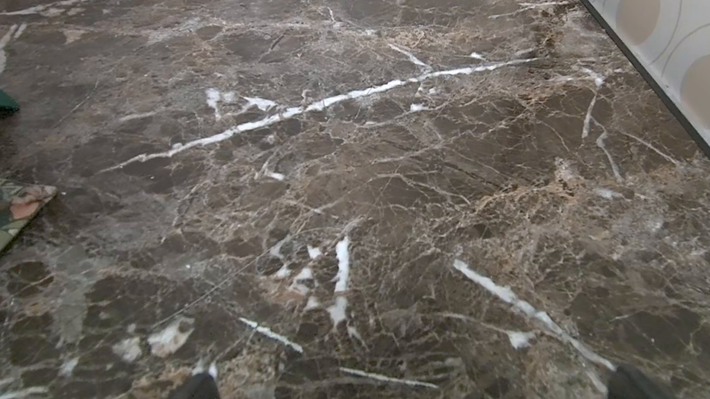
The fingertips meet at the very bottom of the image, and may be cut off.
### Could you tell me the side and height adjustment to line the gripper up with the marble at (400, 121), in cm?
1 centimeter to the left, 0 centimeters up.

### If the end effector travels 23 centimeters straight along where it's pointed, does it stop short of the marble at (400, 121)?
No.

